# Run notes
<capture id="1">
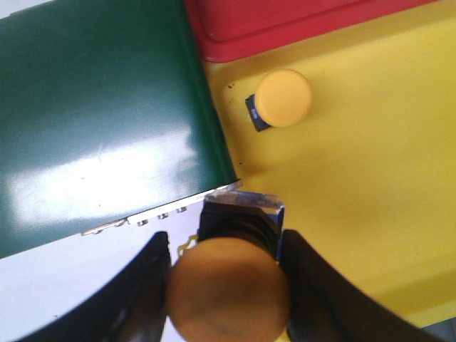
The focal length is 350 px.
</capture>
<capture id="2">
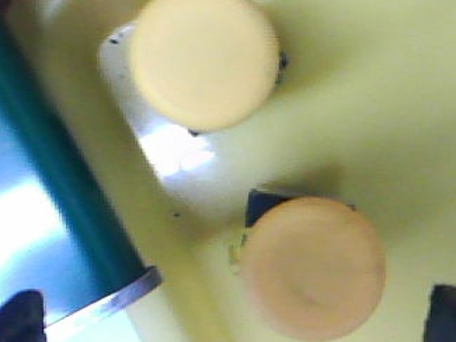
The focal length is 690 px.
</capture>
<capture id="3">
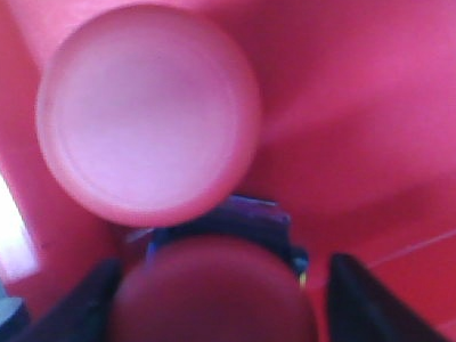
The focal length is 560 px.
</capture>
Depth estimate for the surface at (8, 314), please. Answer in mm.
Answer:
About 122 mm from the camera.
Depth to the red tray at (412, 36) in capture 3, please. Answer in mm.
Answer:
That's 170 mm.
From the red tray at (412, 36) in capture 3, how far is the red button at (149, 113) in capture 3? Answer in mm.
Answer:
roughly 107 mm
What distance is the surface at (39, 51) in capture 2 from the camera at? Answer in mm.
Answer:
Looks like 225 mm.
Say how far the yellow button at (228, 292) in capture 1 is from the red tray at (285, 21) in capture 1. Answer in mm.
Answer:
Just about 265 mm.
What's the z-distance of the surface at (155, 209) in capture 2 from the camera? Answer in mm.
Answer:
It's 253 mm away.
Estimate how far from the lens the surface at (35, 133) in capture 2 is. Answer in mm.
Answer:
I'd estimate 189 mm.
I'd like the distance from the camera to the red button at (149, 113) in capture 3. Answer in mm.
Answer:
Estimated at 94 mm.
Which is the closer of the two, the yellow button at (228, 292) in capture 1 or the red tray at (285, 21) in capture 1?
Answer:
The yellow button is the nearer one.
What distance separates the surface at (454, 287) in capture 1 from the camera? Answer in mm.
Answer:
Depth: 312 mm.
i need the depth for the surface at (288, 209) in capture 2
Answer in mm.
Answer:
Somewhere near 182 mm.
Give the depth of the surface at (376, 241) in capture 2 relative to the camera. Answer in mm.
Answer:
Somewhere near 184 mm.
